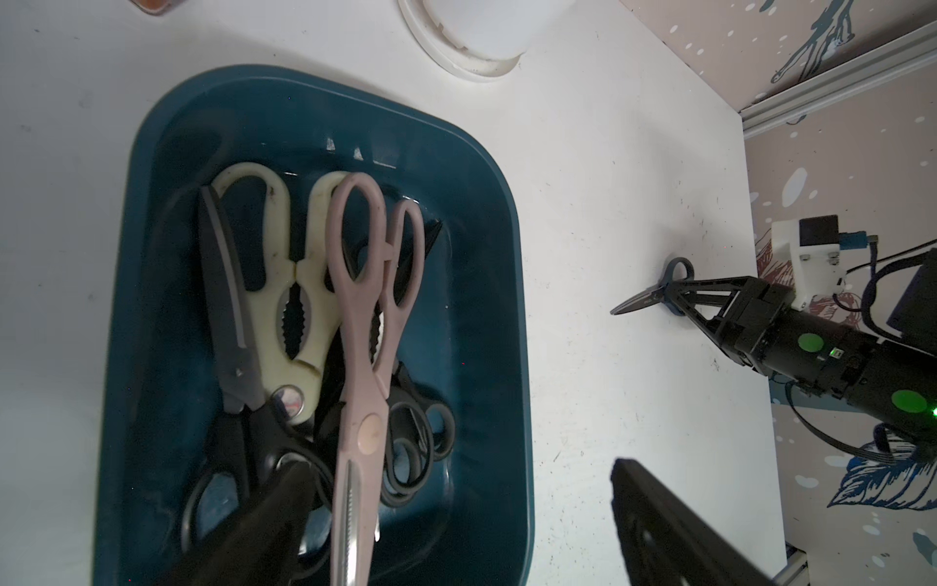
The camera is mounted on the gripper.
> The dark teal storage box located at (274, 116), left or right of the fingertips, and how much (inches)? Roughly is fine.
3in to the left.
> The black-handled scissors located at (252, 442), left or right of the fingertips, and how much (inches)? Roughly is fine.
4in to the left.
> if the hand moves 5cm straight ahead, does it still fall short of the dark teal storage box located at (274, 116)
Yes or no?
Yes.
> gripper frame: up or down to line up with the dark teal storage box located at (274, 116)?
Up.
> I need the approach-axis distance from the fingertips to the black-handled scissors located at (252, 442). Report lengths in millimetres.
39mm.
